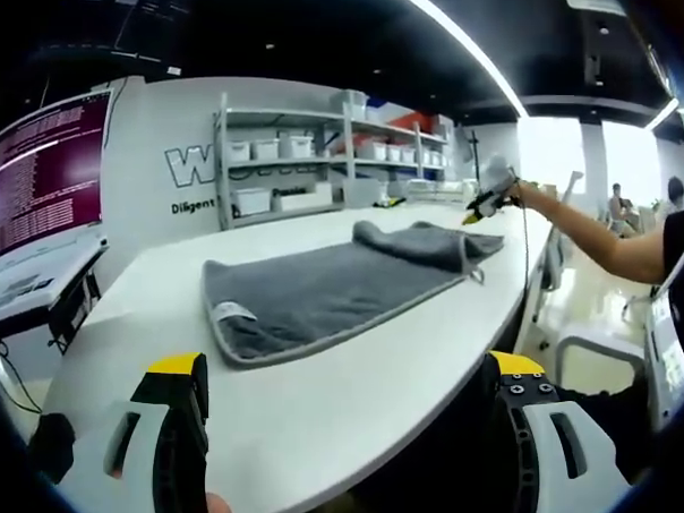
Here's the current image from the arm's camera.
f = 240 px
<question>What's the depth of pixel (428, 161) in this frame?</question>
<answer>I'd say 391.0 centimeters.</answer>
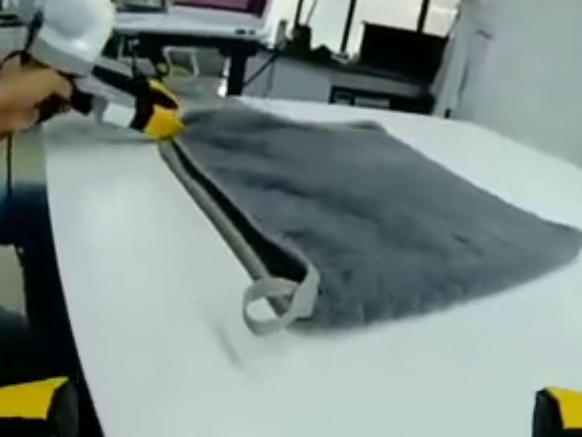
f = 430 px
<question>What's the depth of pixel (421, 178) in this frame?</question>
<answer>I'd say 46.4 centimeters.</answer>
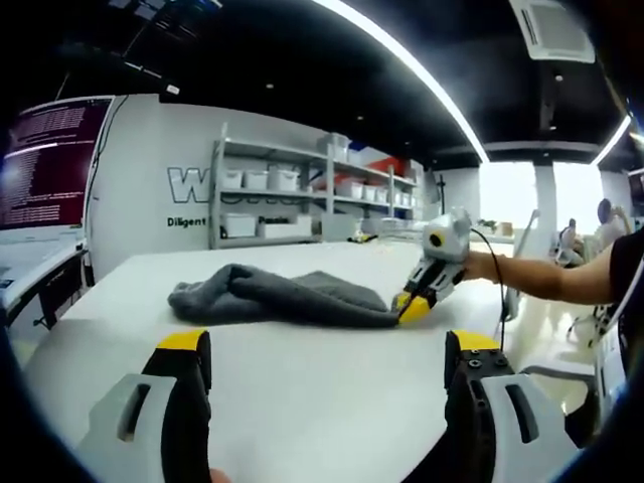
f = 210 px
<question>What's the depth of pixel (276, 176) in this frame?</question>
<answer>I'd say 246.3 centimeters.</answer>
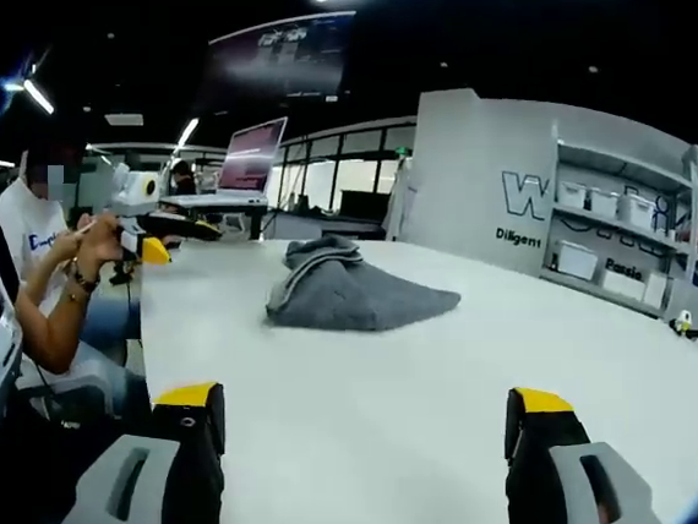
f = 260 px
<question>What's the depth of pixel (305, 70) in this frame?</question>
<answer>I'd say 59.0 centimeters.</answer>
